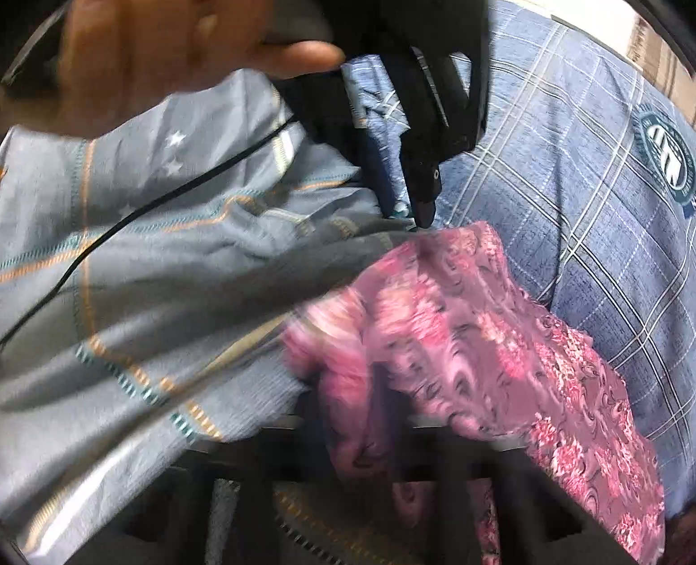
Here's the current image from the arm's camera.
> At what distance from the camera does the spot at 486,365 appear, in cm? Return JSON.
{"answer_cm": 14.9}
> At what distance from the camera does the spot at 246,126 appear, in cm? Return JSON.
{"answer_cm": 23.3}
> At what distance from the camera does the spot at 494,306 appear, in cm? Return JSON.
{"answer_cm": 20.1}
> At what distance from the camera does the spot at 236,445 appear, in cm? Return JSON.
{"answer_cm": 6.4}
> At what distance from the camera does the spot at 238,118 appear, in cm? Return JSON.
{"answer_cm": 22.7}
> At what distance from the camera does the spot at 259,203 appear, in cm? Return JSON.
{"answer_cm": 23.2}
